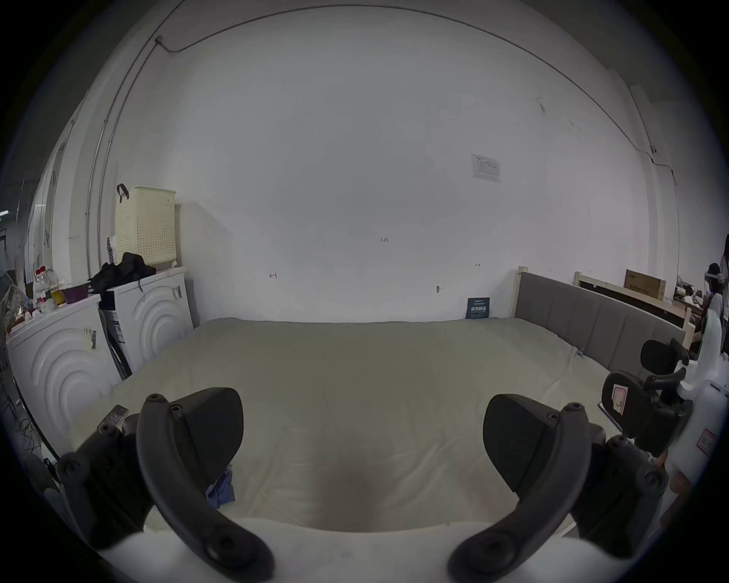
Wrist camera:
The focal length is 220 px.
I'd like the distance from the camera to the point at (192,211). No need to be exact. 105 cm.
What's the straight distance from the point at (351,271) over to the point at (366,442)? No need to be exact. 91 cm.
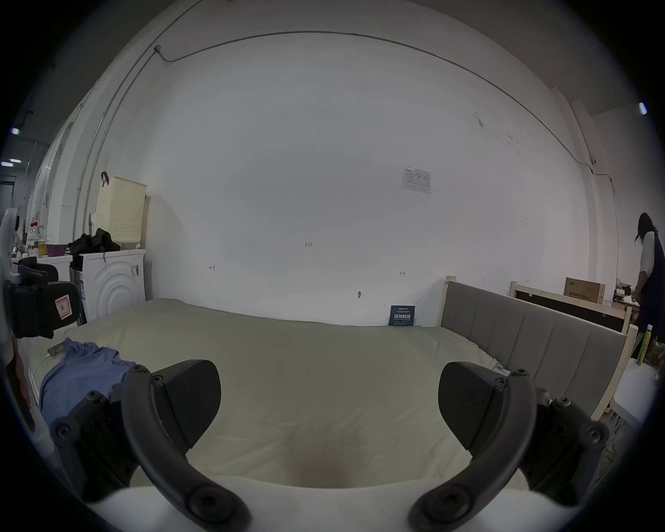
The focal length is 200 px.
I'd like the distance from the camera to the point at (350,421). No need to be exact. 41 cm.
What's the straight distance from the point at (288,422) over to the point at (257,347)? No need to be exact. 43 cm.
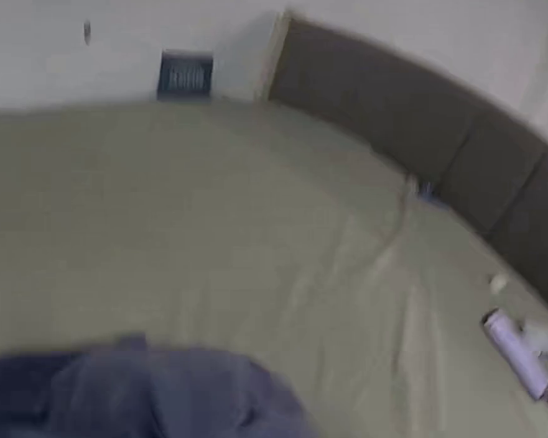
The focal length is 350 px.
I'd like the distance from the camera to the point at (329,49). No need to be exact. 94 cm.
What's the straight distance from the point at (44,48) over to the point at (329,49)? No need to be exact. 73 cm.
